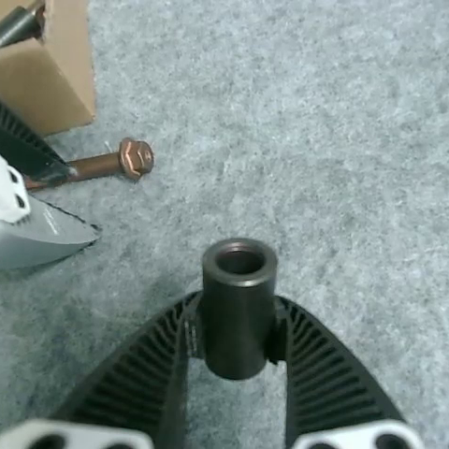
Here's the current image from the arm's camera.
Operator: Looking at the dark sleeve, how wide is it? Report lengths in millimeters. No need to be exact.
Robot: 21
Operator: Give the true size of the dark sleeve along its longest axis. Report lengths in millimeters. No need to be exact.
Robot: 41
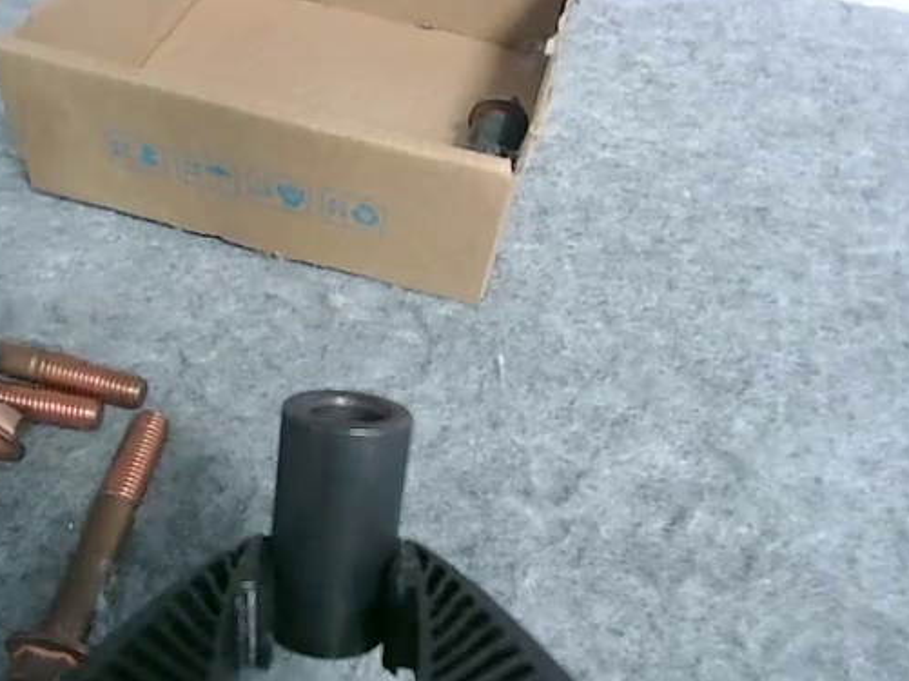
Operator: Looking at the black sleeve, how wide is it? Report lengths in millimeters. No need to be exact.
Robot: 17
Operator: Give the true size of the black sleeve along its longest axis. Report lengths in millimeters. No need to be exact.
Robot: 38
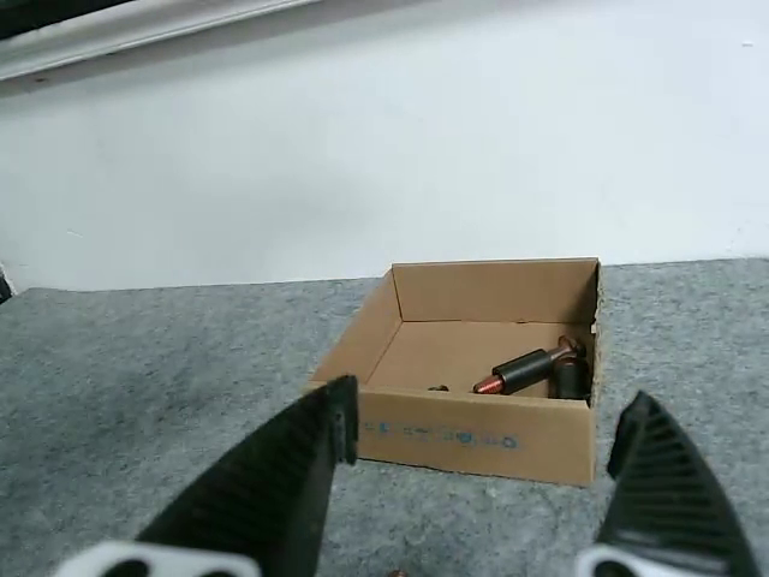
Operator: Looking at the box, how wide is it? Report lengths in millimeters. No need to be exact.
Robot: 166
